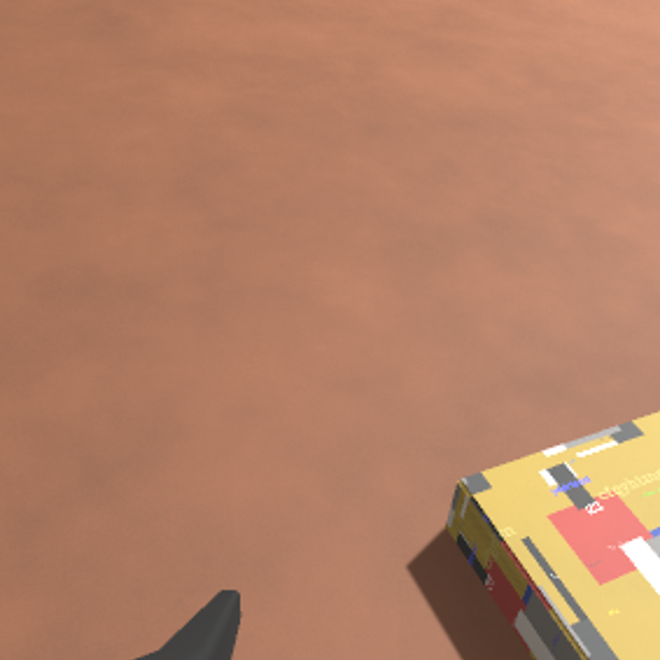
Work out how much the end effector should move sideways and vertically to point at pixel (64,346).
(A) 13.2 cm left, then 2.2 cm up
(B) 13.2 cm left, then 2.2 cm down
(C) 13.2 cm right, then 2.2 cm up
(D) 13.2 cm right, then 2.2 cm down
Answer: A
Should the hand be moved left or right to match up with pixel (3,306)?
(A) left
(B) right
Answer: A
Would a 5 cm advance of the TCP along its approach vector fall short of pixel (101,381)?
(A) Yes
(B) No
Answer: A
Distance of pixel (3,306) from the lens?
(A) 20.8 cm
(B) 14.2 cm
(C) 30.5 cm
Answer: C
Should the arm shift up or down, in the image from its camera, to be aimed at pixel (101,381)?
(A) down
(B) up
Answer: B
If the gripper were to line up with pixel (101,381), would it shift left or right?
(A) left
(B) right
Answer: A
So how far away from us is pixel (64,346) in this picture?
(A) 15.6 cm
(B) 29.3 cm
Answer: B
